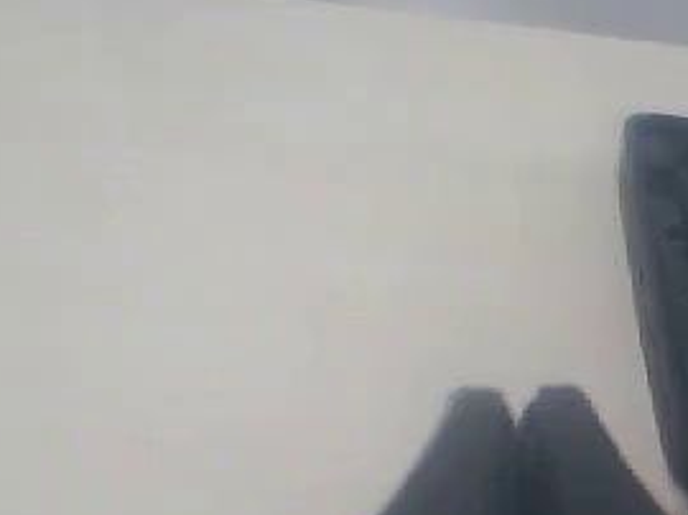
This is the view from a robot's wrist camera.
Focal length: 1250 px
Prompt: From the viewpoint of this shot, is the surface at (103, 156) under 80 cm away?
Response: yes

Prompt: Which has the larger distance to the camera, the surface at (179, 281) or the surface at (72, 449)? Reply in plain English.
Response: That's the surface at (179, 281).

Prompt: Would you say the surface at (6, 223) sits under 20 cm away from the camera?
Response: no

Prompt: Can you estimate how far the surface at (462, 116) is from the surface at (1, 332)? (in cm) A rough figure will do. Reply in plain English.
Response: Roughly 24 cm.

